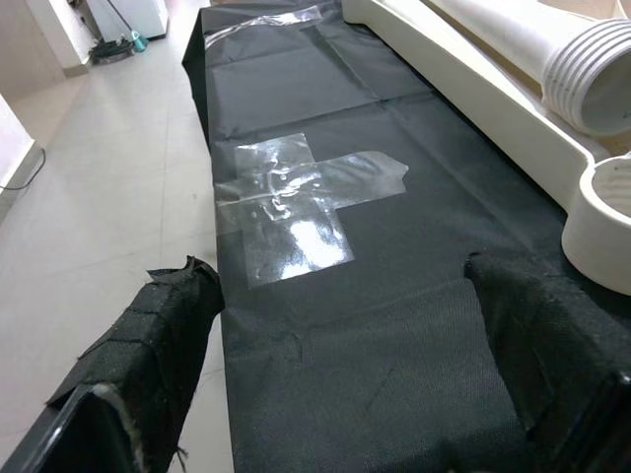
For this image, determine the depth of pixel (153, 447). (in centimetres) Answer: Approximately 6.9 cm
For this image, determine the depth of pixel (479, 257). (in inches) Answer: Approximately 3.8 in
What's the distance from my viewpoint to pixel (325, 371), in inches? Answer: Approximately 6.7 in
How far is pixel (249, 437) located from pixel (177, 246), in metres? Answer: Approximately 1.247 m
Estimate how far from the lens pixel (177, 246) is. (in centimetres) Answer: Approximately 132.2 cm
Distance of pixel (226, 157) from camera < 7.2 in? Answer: No
